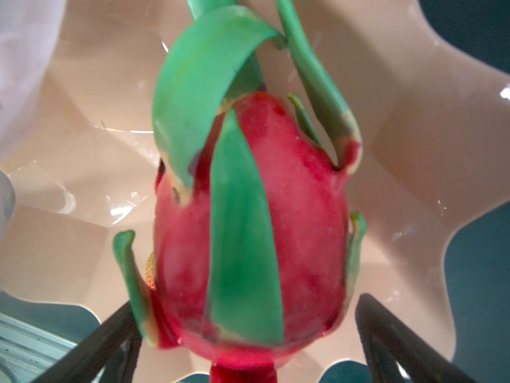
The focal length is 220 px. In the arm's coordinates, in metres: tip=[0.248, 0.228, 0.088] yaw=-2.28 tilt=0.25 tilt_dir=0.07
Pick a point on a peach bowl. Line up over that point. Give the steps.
Peach bowl: pixel (463, 105)
Going straight down, the gripper lands at: (260, 227)
Gap right in the image ≈ 0.075 m
Gap up in the image ≈ 0.079 m
Image right, in the arm's axes = (cos(yaw), sin(yaw)) = (cos(-2.28), sin(-2.28)) = (-0.651, -0.759)
Image up, in the arm's axes = (-sin(yaw), cos(yaw)) = (0.759, -0.651)
Move = gap right · image right + gap up · image up = 0.075 · (-0.651, -0.759) + 0.079 · (0.759, -0.651) = (0.011, -0.108) m
Goal = tip + move = (0.248, 0.228) + (0.011, -0.108) = (0.259, 0.120) m
Distance to move = √(0.011² + (-0.108)²) = 0.109 m
Lined up to begin with (within 0.02 m)? 0.109 ≥ 0.02, so no
